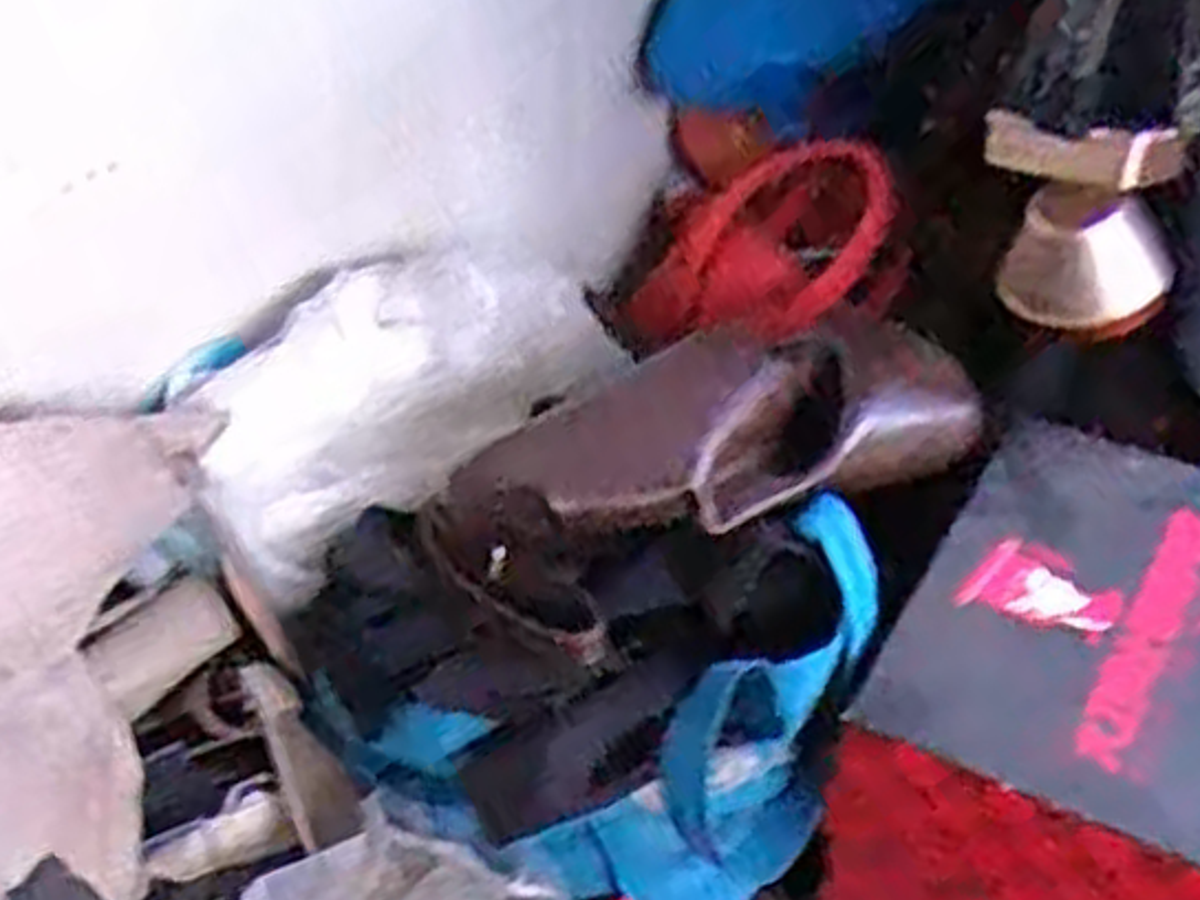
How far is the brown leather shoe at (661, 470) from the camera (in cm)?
66.2
